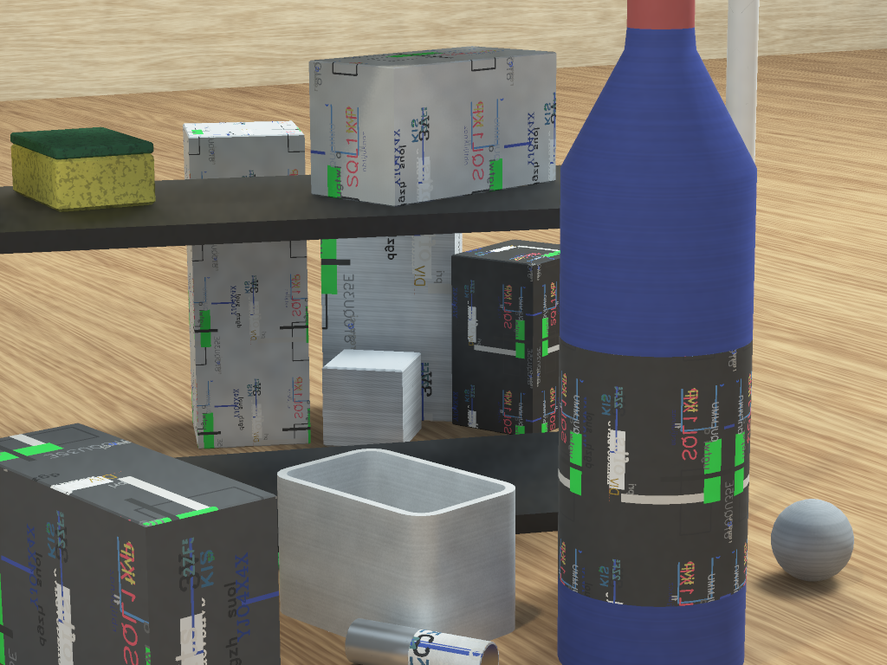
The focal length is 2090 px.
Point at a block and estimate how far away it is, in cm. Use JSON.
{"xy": [372, 397], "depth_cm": 134.4}
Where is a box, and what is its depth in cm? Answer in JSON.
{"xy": [431, 124], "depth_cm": 115.9}
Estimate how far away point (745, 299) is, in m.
0.931
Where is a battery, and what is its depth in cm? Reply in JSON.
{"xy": [413, 646], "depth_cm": 95.9}
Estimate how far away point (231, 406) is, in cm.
135.0
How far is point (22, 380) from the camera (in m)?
1.542
